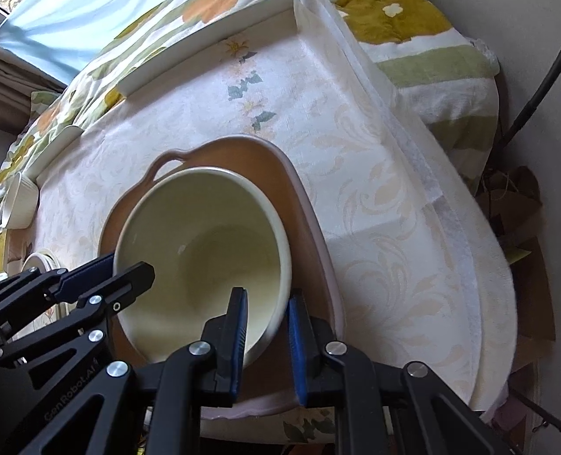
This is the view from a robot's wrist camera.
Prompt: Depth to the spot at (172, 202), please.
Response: Somewhere near 14.2 centimetres.

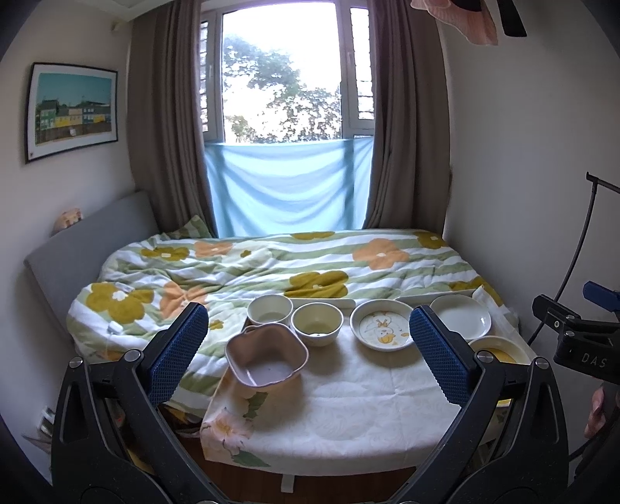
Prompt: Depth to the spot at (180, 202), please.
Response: Somewhere near 154.8 centimetres.

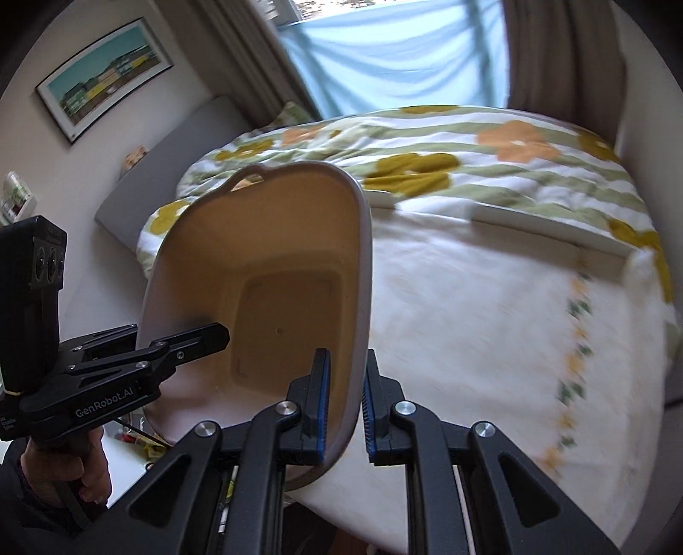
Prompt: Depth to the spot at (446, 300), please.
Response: Somewhere near 27.2 centimetres.

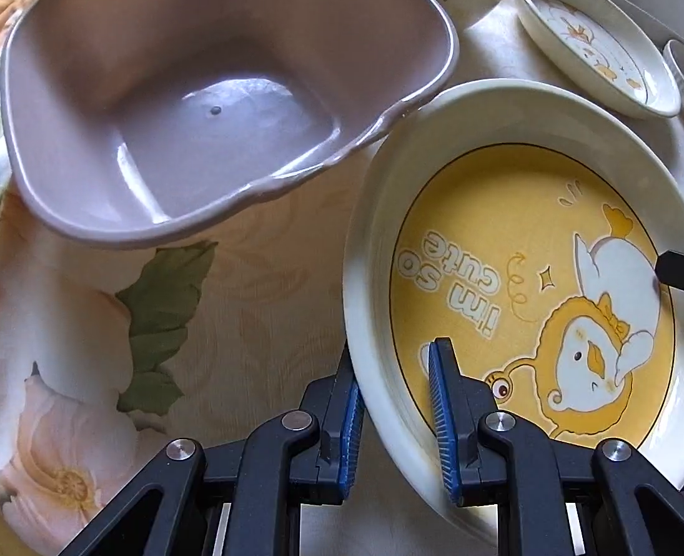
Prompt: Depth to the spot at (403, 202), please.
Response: Somewhere near 11.9 centimetres.

